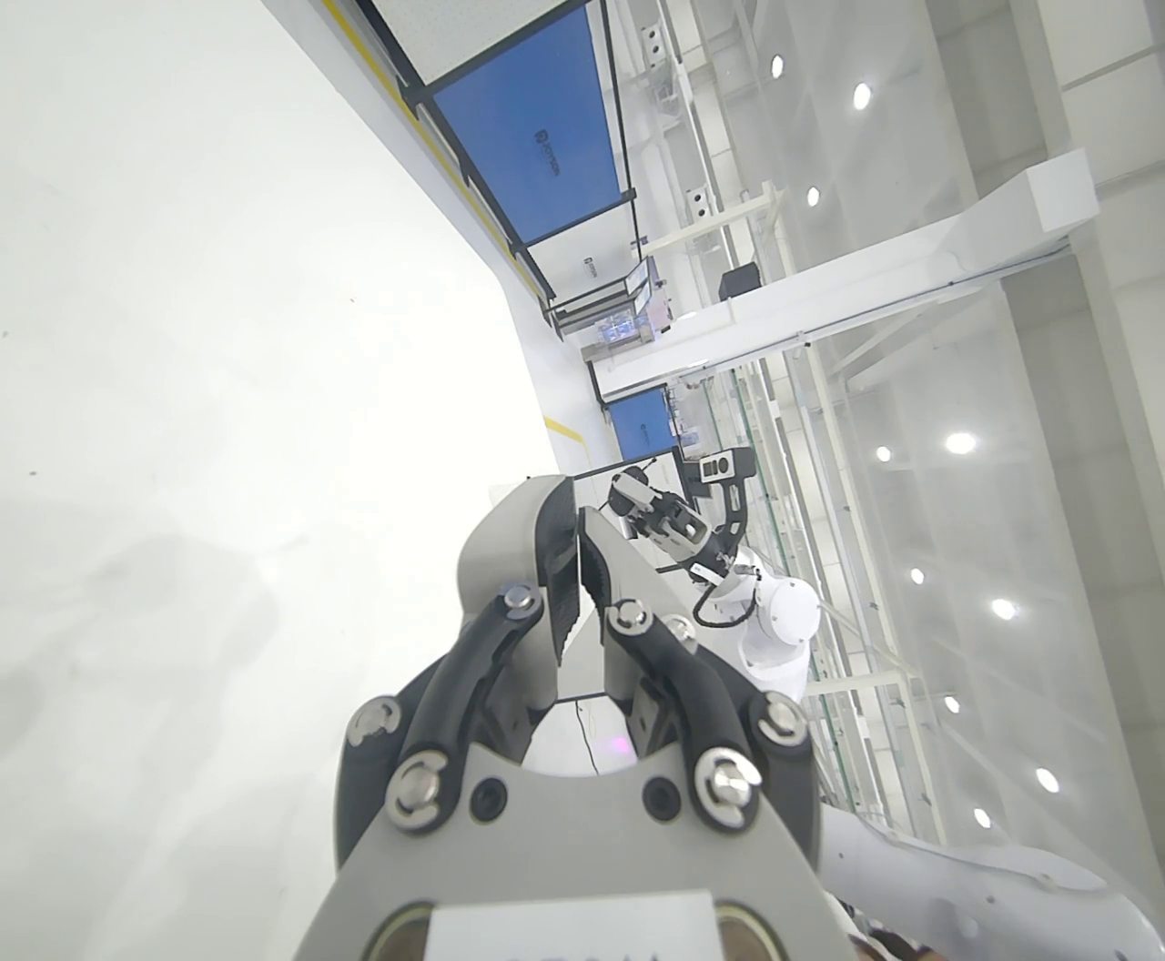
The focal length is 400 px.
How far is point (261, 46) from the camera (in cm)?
25.7
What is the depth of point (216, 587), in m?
0.164
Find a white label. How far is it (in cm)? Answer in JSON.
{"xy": [641, 925], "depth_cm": 4.5}
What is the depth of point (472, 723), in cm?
6.9
